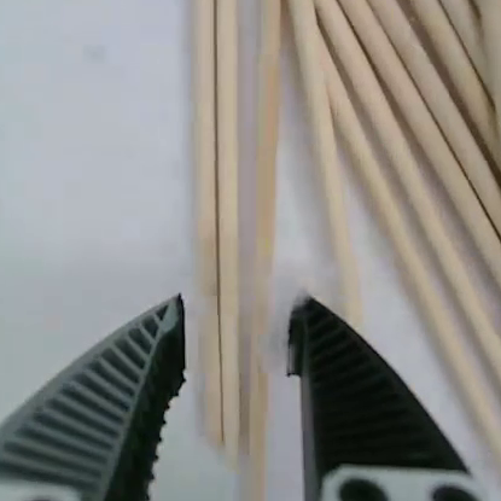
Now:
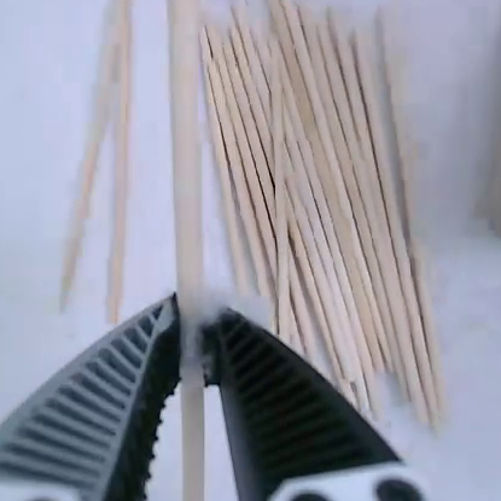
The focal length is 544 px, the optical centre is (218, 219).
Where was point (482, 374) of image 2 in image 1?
out of view
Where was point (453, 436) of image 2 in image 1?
out of view
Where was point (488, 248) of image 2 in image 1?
out of view
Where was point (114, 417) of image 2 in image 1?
on the gripper
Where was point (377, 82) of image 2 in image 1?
out of view
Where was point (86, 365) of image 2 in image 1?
on the gripper
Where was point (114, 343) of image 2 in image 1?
on the gripper
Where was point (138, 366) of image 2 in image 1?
on the gripper
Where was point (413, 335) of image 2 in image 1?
out of view
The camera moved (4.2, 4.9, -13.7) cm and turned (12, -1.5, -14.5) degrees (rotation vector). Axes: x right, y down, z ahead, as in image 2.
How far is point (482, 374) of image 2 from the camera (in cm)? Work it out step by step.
In image 1: out of view, so can't triangulate
Estimated depth ≈ 26.1 cm
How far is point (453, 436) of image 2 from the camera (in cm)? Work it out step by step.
In image 1: out of view, so can't triangulate
Estimated depth ≈ 26.6 cm
